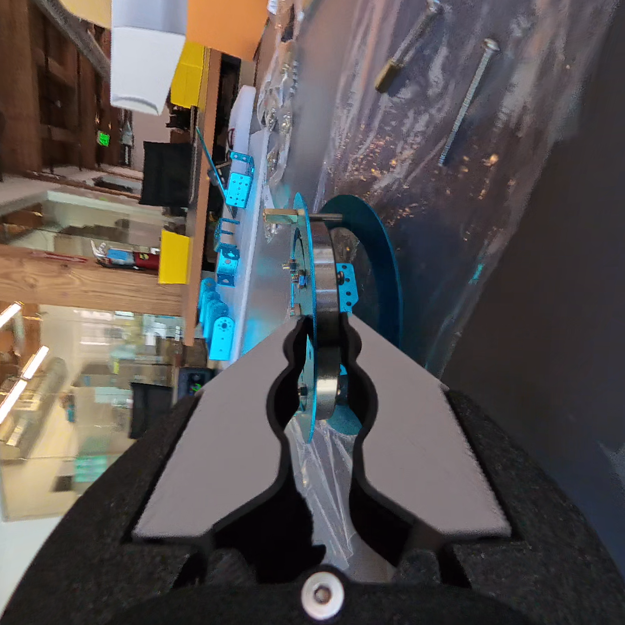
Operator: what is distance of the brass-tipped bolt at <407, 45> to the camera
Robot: 17.2 cm
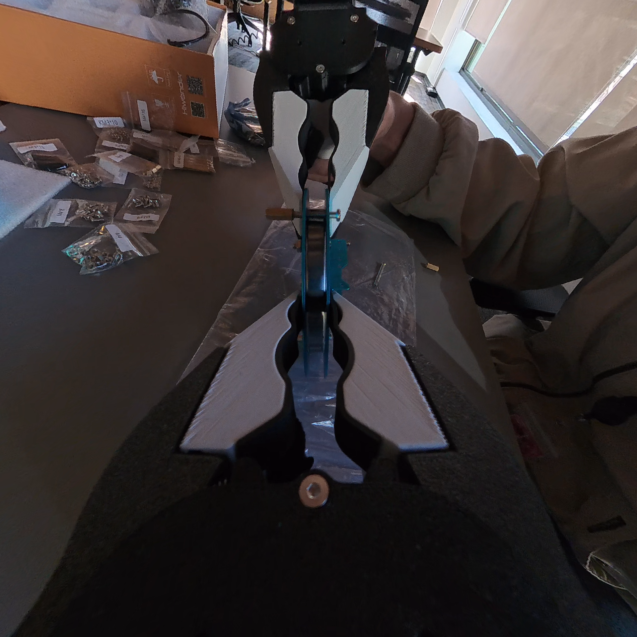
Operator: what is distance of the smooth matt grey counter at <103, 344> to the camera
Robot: 18.4 cm
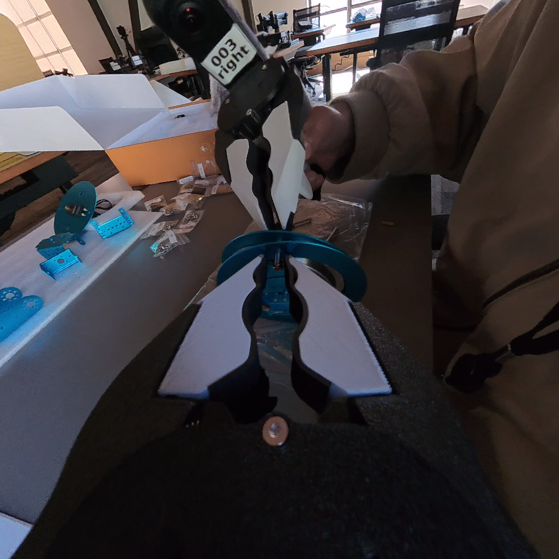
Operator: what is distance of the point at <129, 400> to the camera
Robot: 6.1 cm
